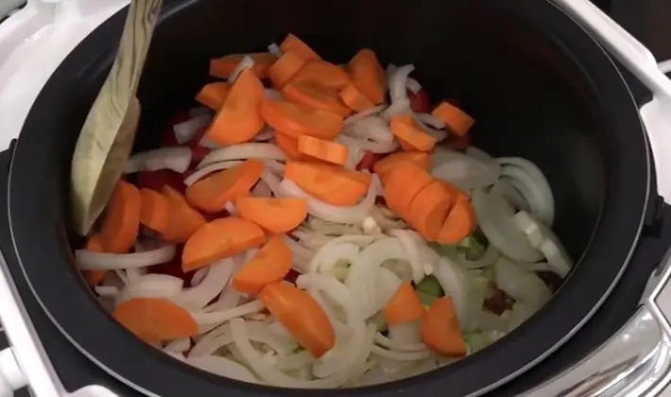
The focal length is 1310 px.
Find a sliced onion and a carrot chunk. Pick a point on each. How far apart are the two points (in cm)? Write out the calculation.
Sliced onion: at (332, 209), depth ≈ 60.7 cm
Carrot chunk: at (329, 181), depth ≈ 60.4 cm
Difference in the image plane ≈ 1.3 cm
Depth difference = 60.7 − 60.4 = 0.3 cm
Straight-line distance = √(difference in the image plane² + depth difference²) = √(1.3² + 0.3²) = 1.3 cm
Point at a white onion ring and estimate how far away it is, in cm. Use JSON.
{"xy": [122, 259], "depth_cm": 57.1}
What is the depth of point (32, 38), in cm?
59.3
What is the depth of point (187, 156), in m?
0.624
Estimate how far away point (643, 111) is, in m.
0.555
